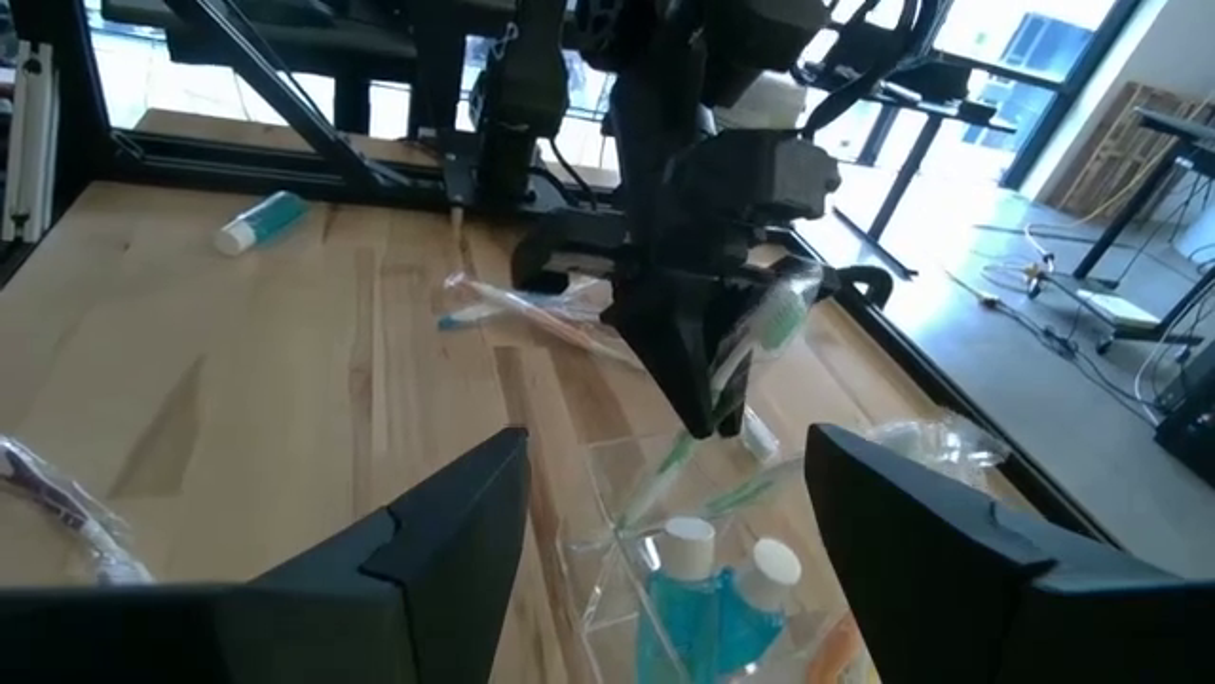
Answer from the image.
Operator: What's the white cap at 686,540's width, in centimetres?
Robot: 2.4
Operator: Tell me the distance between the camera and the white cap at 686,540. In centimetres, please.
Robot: 26.4
